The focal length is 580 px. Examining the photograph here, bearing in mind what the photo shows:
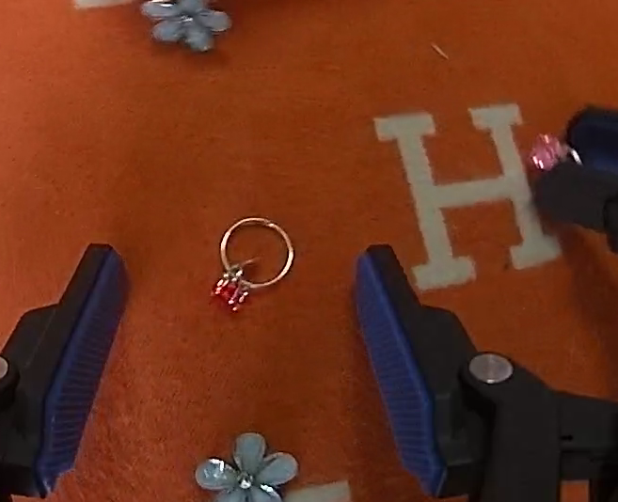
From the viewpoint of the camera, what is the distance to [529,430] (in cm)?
7.5

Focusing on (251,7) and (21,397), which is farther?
(251,7)

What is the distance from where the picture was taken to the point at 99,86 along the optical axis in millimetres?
133

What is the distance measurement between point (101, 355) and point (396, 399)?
0.054m

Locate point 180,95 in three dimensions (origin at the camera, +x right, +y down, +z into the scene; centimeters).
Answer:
(-3.2, -3.8, 13.7)

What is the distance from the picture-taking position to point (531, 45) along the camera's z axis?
0.160m

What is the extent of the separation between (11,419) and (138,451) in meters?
0.053

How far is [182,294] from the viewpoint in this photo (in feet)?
0.429

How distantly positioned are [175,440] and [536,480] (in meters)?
0.083

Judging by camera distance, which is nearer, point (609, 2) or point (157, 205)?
point (157, 205)

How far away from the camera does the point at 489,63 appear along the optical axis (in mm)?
156

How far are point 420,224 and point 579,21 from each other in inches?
3.66

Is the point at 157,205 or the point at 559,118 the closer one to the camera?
the point at 157,205

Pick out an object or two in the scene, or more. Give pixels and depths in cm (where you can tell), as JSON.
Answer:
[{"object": "red-stone ring", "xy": [254, 262]}, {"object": "orange blanket", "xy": [31, 112], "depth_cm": 12.9}, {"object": "blue flower clip", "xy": [246, 477], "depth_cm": 11.7}]

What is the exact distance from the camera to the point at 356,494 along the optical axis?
131 millimetres

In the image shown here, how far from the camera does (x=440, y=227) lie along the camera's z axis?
0.476ft

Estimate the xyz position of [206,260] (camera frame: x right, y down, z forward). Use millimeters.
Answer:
(-23, 3, 133)

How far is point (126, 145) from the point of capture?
0.133 metres
